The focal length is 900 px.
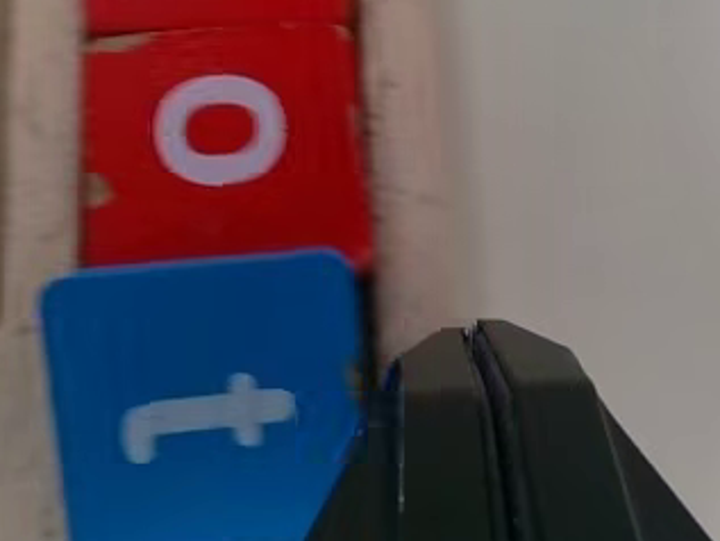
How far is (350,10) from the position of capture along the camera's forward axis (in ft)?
0.369

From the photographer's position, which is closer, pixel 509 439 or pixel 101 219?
pixel 509 439

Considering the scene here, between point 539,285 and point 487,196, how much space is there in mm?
13

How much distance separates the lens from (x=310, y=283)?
9.4 centimetres

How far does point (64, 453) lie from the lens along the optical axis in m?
0.092

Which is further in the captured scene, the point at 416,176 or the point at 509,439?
the point at 416,176

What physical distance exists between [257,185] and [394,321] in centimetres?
2.2

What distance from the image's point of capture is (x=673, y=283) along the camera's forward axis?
0.384 ft

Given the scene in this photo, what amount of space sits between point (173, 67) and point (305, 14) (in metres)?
0.017

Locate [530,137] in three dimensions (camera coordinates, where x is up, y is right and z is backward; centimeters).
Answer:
(1.8, 2.3, -11.9)

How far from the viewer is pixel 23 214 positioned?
10.8 cm

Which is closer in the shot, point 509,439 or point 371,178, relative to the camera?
point 509,439

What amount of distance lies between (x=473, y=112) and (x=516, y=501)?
66 mm

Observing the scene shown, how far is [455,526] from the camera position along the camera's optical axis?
63mm

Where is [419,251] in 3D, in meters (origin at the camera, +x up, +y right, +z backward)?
(0.002, 0.007, -0.107)

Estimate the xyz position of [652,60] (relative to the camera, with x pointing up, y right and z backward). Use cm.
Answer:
(3.0, 4.1, -12.3)

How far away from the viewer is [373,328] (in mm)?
104

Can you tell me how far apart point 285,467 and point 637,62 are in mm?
74

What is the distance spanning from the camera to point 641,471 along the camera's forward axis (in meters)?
0.069

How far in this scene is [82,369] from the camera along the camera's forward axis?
9.2cm
